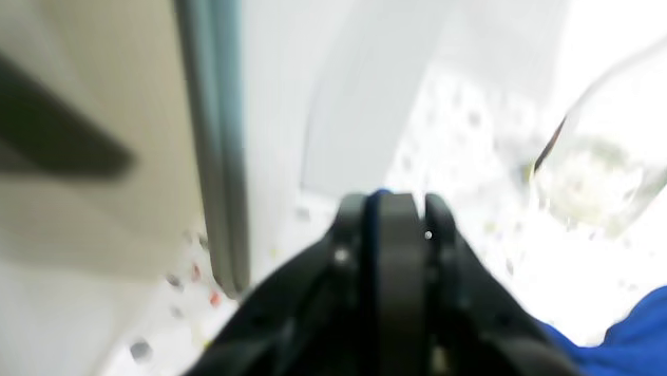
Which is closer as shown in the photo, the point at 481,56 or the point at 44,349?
the point at 44,349

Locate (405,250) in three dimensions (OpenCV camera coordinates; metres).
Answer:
(0.013, 0.011, 0.102)

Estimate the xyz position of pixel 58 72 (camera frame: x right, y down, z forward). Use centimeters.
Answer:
(-22.6, -9.3, 51.6)

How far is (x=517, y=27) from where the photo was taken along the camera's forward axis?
1.964 feet

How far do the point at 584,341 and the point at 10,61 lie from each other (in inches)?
20.15

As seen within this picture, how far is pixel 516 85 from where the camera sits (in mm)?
545

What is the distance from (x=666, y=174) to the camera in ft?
1.302

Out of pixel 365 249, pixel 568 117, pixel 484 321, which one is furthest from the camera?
pixel 568 117

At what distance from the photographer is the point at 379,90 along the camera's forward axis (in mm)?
528

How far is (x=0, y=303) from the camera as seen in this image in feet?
1.263

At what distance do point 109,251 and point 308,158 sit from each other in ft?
0.534

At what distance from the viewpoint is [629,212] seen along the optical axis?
16.83 inches

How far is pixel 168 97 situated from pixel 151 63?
1.72 inches

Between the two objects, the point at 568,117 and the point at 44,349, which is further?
the point at 568,117

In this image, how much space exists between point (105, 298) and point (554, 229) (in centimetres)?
33.4

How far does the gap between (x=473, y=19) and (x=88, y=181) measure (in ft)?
1.302

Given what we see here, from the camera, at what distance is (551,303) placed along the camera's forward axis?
1.323 ft

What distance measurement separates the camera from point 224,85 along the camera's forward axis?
0.791ft

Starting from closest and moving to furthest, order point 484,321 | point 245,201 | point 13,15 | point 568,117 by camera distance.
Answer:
point 484,321 < point 245,201 < point 568,117 < point 13,15

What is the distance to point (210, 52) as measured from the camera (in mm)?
227

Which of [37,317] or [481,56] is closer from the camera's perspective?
[37,317]

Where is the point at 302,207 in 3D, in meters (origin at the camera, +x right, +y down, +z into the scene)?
(-0.023, 0.016, 0.445)

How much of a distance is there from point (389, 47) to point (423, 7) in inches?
2.96
